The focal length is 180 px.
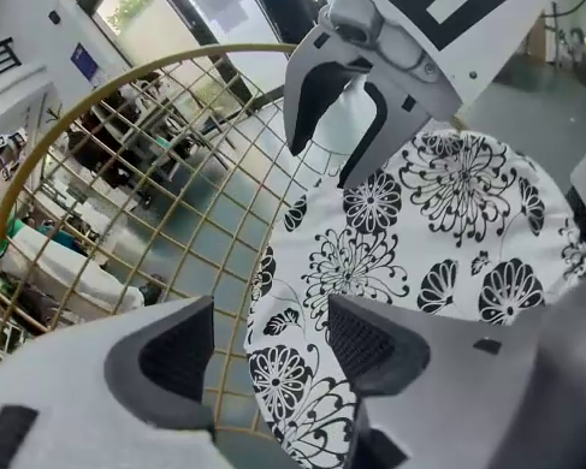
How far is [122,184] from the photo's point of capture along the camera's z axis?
1.50 meters

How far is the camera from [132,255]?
149.6cm

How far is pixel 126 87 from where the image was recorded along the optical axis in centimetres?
101.3

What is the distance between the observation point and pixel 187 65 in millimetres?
1294

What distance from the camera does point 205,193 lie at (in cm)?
138.7

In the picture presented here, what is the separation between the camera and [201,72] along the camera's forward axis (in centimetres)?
139.3

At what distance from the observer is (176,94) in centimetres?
86.8

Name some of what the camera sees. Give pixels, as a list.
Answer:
- cushion (453, 215)

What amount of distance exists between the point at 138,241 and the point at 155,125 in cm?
125.7

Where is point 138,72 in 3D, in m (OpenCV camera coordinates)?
(-0.153, -0.159, 0.100)

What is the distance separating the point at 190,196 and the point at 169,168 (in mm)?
453

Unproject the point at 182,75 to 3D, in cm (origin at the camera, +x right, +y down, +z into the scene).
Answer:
(-124.9, -181.3, 137.5)

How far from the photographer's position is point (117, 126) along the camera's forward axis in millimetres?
1191
